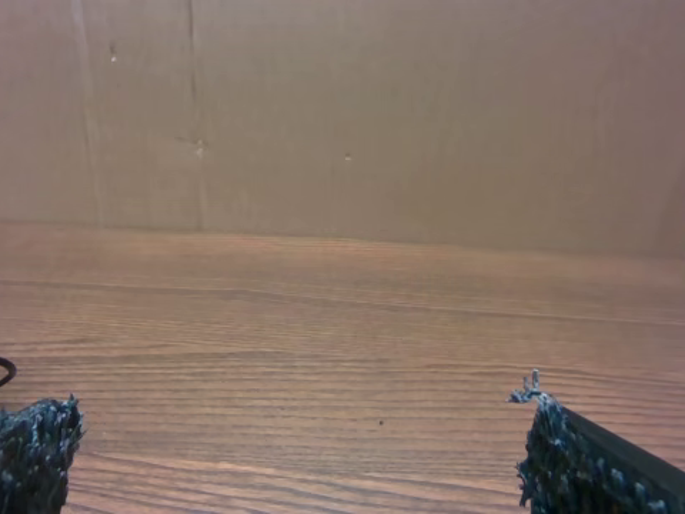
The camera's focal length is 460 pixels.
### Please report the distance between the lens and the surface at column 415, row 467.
31 centimetres

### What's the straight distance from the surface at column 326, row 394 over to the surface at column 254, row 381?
6 centimetres

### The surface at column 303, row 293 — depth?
50 centimetres

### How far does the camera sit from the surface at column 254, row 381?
37 centimetres

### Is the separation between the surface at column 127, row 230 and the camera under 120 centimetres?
yes

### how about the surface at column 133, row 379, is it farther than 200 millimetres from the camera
yes

